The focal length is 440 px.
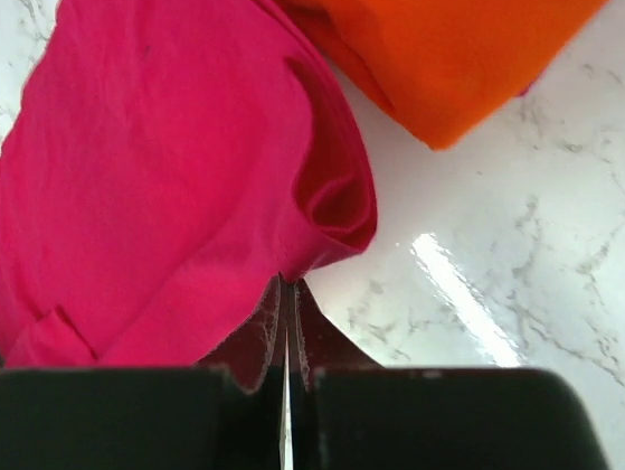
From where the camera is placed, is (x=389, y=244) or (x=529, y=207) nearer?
(x=529, y=207)

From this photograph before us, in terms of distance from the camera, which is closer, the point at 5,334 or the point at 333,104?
the point at 333,104

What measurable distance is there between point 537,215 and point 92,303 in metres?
0.380

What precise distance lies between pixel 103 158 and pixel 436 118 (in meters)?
0.286

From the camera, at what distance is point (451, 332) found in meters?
0.240

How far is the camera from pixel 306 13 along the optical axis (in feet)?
0.667

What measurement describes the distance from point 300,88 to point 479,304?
140mm

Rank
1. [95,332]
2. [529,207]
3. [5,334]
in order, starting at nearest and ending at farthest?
[529,207]
[95,332]
[5,334]

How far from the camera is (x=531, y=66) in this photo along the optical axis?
15.4cm

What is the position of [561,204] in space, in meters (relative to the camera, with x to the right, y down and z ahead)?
(0.111, -0.014, 0.198)

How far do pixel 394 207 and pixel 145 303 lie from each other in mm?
229

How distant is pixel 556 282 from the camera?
0.207m

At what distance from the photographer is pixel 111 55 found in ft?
1.041

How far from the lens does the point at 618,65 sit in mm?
176

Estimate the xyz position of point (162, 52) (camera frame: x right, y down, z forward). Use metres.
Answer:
(-0.100, -0.122, 0.284)

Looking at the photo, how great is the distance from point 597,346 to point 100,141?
0.361 meters

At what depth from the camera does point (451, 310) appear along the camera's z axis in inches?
9.33

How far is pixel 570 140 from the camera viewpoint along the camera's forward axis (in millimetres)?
190

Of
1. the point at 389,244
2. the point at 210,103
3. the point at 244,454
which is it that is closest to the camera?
the point at 244,454

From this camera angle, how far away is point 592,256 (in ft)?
0.646

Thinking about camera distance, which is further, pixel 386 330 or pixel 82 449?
pixel 386 330

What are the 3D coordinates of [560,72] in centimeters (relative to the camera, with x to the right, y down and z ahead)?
(10.5, -6.9, 18.6)
